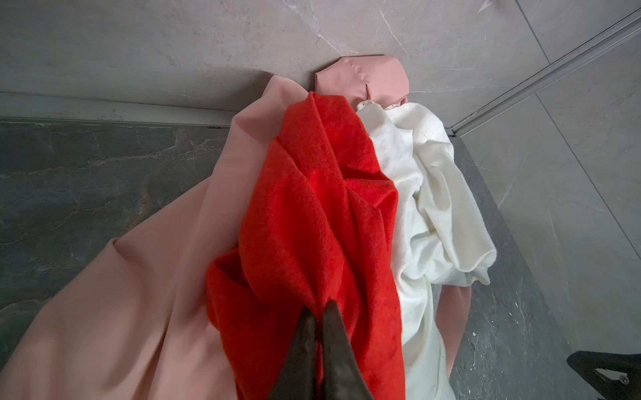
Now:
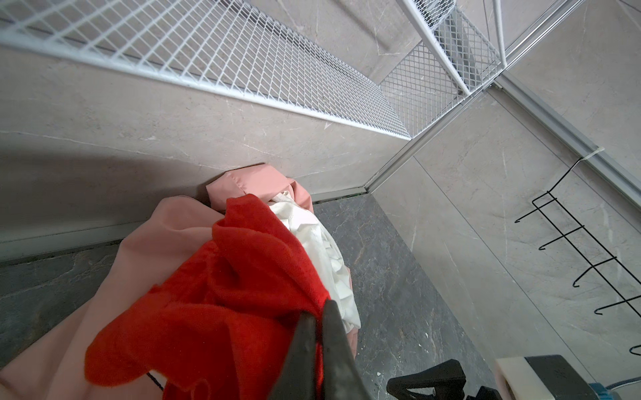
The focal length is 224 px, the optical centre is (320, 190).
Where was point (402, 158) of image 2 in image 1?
[519, 95]
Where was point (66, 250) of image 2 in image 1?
[166, 124]
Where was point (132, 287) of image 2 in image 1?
[250, 175]
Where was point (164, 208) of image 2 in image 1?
[277, 86]
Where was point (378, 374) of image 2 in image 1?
[473, 334]
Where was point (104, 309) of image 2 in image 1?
[225, 194]
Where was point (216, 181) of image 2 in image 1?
[330, 68]
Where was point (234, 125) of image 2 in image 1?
out of view
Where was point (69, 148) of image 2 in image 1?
out of view
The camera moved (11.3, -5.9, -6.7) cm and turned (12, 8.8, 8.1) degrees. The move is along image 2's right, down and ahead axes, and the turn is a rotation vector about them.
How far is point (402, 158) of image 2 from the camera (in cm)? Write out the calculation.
Same point in image 1: (519, 95)
Lens distortion: small
Corrected for the turn = (519, 95) rotated by (-12, -8.8, -8.1) degrees = (445, 133)
Disparity in x = 445 - 402 = 43 px
Pixels from centre = 445 - 320 = 125 px
Depth = (focal length * move right - pixels from centre * move ahead) / disparity = (224 * 11.3 - 125 * (-6.7)) / 43 = (2531.2 - (-837.5)) / 43 = 3368.7 / 43 = 78.3 cm
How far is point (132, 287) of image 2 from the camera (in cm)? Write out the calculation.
Same point in image 1: (250, 175)
Lens distortion: small
Corrected for the turn = (250, 175) rotated by (-12, -8.8, -8.1) degrees = (211, 236)
Disparity in x = 211 - 132 = 79 px
Pixels from centre = 211 - 320 = -109 px
Depth = (focal length * move right - pixels from centre * move ahead) / disparity = (224 * 11.3 - (-109) * (-6.7)) / 79 = (2531.2 - 730.3) / 79 = 1800.9 / 79 = 22.8 cm
